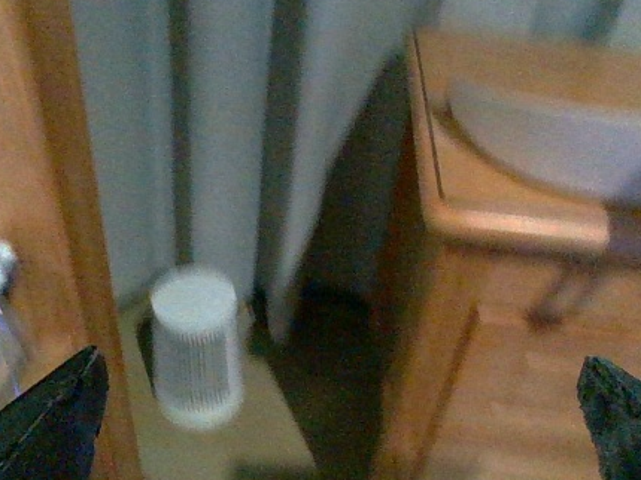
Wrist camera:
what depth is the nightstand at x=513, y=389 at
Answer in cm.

47.7

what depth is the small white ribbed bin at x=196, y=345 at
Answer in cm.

77.0

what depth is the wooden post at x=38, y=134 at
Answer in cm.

29.4

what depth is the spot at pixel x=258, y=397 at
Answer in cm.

86.5

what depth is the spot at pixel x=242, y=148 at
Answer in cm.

77.3

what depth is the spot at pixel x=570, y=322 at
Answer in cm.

43.2

